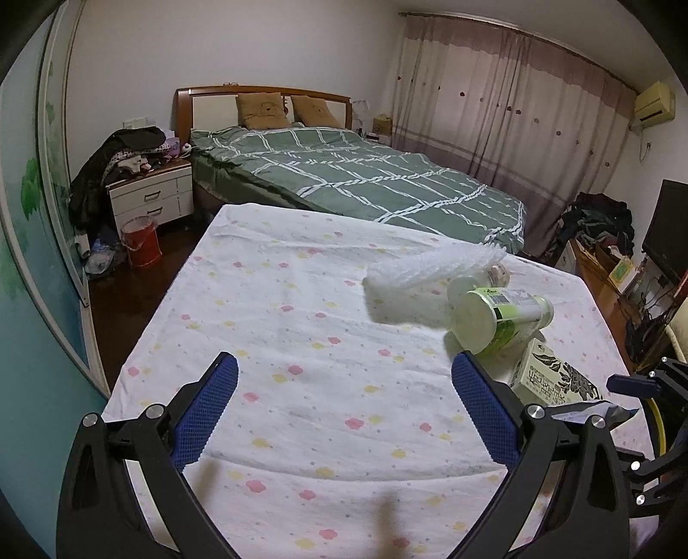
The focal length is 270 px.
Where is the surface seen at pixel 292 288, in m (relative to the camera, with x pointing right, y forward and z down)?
(-0.046, 0.247, 0.005)

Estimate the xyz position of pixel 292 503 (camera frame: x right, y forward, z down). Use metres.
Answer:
(-0.027, 0.107, 0.122)

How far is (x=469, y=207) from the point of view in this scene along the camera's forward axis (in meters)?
1.23

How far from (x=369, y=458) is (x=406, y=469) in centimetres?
2.6

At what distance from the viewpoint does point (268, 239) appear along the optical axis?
293mm

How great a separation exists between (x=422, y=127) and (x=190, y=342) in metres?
3.34

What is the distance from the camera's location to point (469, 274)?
0.24 metres

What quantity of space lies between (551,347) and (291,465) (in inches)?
12.06

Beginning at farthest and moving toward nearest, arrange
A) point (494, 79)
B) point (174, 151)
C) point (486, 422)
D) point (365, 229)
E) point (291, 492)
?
point (494, 79)
point (174, 151)
point (365, 229)
point (291, 492)
point (486, 422)

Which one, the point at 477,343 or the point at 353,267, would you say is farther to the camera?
the point at 353,267

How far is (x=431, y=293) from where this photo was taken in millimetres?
281

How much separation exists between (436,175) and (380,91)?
2.05 meters

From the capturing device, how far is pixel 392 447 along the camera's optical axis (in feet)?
0.47

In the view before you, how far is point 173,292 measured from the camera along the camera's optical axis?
0.22 metres

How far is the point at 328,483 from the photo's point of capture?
0.12 meters

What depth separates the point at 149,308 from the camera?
107.1 centimetres

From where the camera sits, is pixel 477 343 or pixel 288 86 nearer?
pixel 477 343
